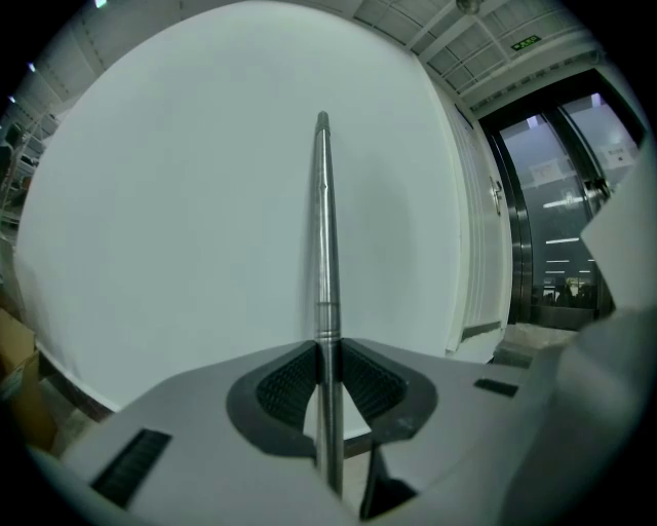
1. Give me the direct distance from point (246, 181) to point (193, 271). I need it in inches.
approx. 5.2 inches
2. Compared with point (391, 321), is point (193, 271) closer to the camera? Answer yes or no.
yes
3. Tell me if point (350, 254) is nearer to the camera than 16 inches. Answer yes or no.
yes
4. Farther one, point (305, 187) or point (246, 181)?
point (305, 187)
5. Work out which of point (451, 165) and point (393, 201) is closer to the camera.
point (393, 201)
